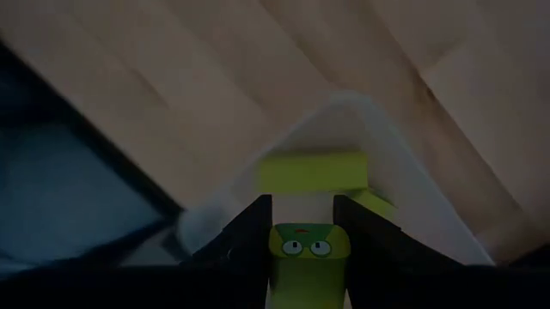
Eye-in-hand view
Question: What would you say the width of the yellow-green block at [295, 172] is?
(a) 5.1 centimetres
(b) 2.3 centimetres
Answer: b

